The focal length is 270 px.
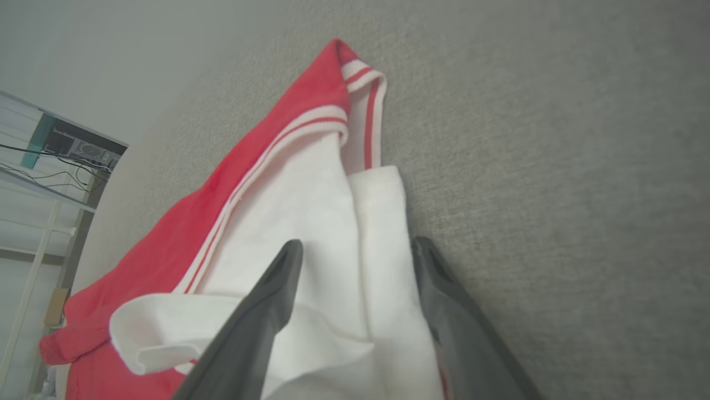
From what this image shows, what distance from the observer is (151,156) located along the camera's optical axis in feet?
1.05

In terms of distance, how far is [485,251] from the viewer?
76 millimetres

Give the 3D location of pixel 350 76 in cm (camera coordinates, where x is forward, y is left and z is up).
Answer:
(12.2, 0.1, 5.5)

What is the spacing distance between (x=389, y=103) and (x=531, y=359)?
0.319 ft

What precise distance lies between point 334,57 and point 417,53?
37 mm

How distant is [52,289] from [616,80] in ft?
7.67

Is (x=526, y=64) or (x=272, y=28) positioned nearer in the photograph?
(x=526, y=64)

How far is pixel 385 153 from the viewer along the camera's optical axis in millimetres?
108

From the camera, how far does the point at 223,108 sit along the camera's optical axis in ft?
0.72

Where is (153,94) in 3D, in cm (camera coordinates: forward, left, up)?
(72.4, 54.1, 28.1)

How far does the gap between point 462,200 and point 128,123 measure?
1061 mm

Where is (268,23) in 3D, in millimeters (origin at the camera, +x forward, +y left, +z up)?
(240, 76, 156)

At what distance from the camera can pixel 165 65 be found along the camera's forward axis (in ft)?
2.11

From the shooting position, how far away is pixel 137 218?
0.27m

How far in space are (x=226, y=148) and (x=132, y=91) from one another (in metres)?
0.77

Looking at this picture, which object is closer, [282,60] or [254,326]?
[254,326]

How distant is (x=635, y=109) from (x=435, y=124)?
53 millimetres

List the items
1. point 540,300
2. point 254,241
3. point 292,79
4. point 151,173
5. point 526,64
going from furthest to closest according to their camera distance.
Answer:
1. point 151,173
2. point 292,79
3. point 254,241
4. point 526,64
5. point 540,300

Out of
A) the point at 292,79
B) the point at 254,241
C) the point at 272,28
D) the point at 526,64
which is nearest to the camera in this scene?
the point at 526,64

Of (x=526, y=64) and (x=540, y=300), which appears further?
(x=526, y=64)

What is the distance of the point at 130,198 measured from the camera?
0.32 m

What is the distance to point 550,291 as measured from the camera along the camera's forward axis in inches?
2.55

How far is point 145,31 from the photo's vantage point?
562 mm
